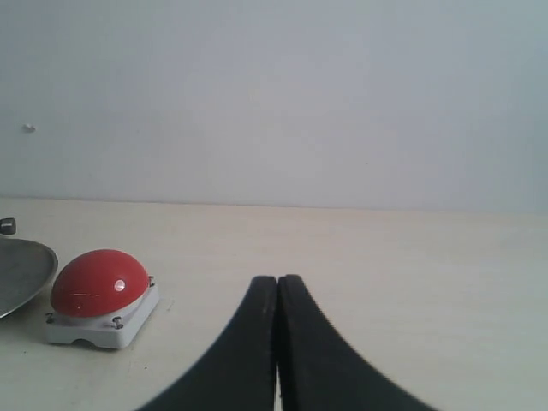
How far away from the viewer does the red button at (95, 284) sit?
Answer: 0.395 meters
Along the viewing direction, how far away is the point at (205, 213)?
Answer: 0.670 meters
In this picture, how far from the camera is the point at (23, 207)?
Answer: 0.689 meters
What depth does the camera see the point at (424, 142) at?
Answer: 0.641 meters
